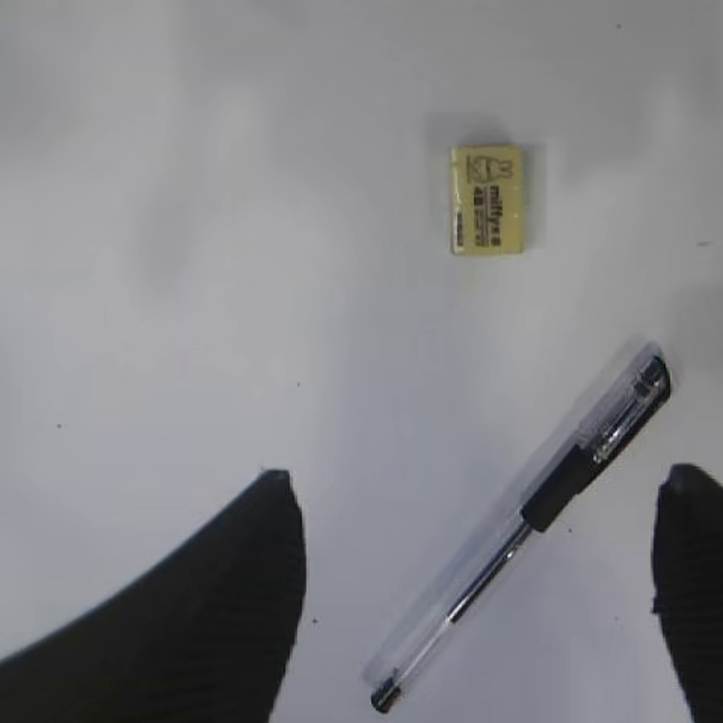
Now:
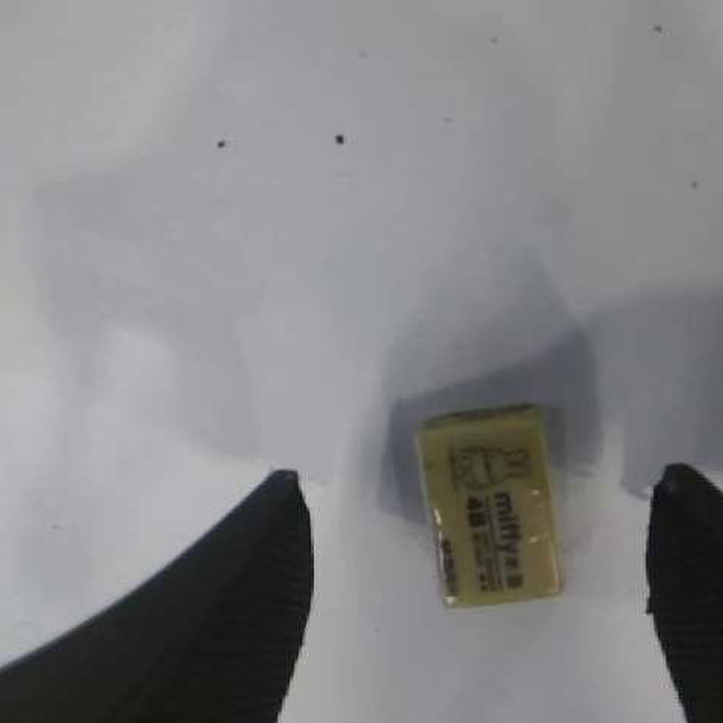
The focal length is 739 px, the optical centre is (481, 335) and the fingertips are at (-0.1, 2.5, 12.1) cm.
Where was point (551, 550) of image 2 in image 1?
[519, 224]
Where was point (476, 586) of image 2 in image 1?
[473, 242]
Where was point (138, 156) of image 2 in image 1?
out of view
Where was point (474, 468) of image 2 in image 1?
[480, 169]
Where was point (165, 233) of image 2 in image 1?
out of view
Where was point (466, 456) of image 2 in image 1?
[476, 161]
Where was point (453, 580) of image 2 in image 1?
[461, 237]
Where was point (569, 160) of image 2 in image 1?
out of view
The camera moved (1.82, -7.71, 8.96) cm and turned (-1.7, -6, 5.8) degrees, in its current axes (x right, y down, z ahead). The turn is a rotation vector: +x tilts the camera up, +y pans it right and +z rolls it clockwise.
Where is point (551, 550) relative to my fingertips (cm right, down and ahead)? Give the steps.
In image 1: (519, 224)
Lens distortion: small
Corrected for the turn = (519, 224) rotated by (1.7, 6, -5.8) degrees = (585, 193)
Disparity in y = 193 − 550 = -357 px
Pixels from centre = 193 − 335 = -142 px
Depth = (focal length × move down − pixels from centre × move ahead) / disparity = (739 × (-7.71) − (-142) × 8.96) / (-357) = (-5697.69 − (-1272.32)) / (-357) = -4425.37 / (-357) = 12.4 cm
Right of the camera = (x − centre x) × depth / focal length = (551 − 481) × 12.4 / 739 = 1.2 cm
Down from the camera = (y − centre y) × depth / focal length = (550 − 335) × 12.4 / 739 = 3.6 cm
From the fingertips = (right, down, depth) − fingertips = (1.2, 3.6, 12.4) − (-0.1, 2.5, 12.1) = (1.3, 1.1, 0.3) cm
If I closed now, would that point be between the fingertips? maybe
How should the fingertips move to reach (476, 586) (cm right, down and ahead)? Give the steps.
In image 1: (473, 242)
Lens distortion: small
Corrected for the turn = (473, 242) rotated by (1.7, 6, -5.8) degrees = (540, 217)
Disparity in y = 217 − 586 = -369 px
Pixels from centre = 217 − 335 = -118 px
Depth = (focal length × move down − pixels from centre × move ahead) / disparity = (739 × (-7.71) − (-118) × 8.96) / (-369) = (-5697.69 − (-1057.28)) / (-369) = -4640.41 / (-369) = 12.6 cm
Right of the camera = (x − centre x) × depth / focal length = (476 − 481) × 12.6 / 739 = -0.1 cm
Down from the camera = (y − centre y) × depth / focal length = (586 − 335) × 12.6 / 739 = 4.3 cm
From the fingertips = (right, down, depth) − fingertips = (-0.1, 4.3, 12.6) − (-0.1, 2.5, 12.1) = (0.0, 1.8, 0.5) cm
If I closed now, would that point be between the fingertips? maybe
